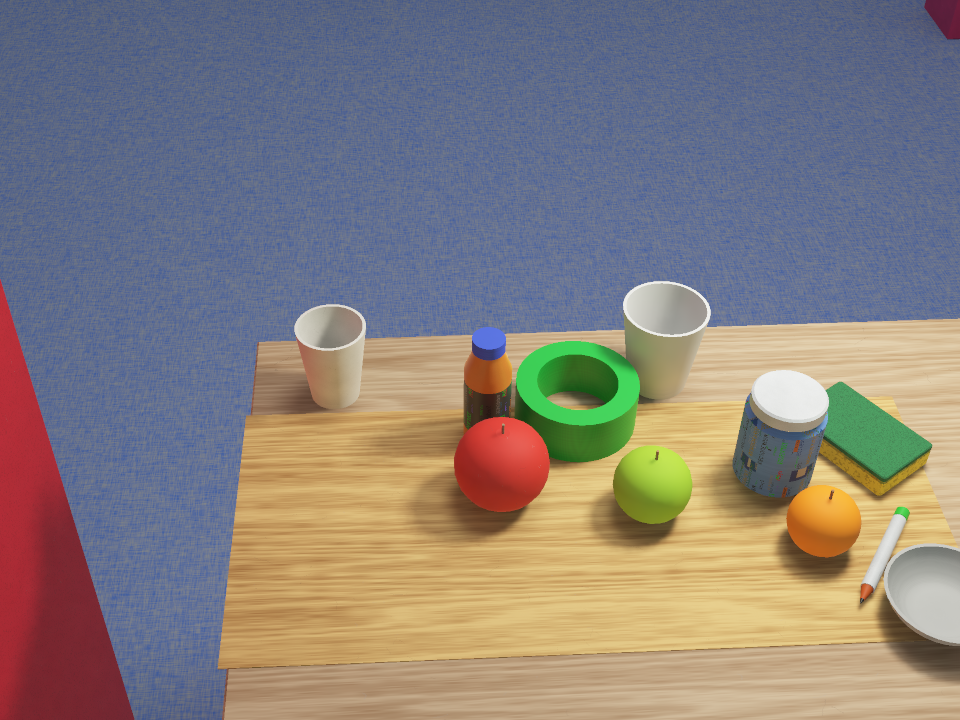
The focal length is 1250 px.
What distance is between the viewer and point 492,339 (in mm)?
1103

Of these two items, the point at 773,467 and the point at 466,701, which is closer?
the point at 466,701

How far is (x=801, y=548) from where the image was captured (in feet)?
3.499

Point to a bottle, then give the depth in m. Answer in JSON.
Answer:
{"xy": [487, 378], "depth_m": 1.110}

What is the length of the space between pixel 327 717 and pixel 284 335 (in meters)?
1.531

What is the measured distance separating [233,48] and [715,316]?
153.8 cm

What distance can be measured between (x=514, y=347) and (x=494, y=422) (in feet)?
0.661

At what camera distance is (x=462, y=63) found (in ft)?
10.604

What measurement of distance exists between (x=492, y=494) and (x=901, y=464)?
0.373 m

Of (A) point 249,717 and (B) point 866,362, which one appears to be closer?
(A) point 249,717

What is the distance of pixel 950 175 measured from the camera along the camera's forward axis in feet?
9.456

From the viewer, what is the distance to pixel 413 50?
327.9 centimetres

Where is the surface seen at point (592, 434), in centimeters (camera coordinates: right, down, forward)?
(10.2, 6.7, 113.2)

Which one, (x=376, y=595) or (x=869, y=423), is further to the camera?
(x=869, y=423)

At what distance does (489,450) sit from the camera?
1063 millimetres

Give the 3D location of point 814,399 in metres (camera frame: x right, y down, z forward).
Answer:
(0.288, 0.034, 1.079)

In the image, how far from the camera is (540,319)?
2477mm

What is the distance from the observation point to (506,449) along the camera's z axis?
3.484 feet
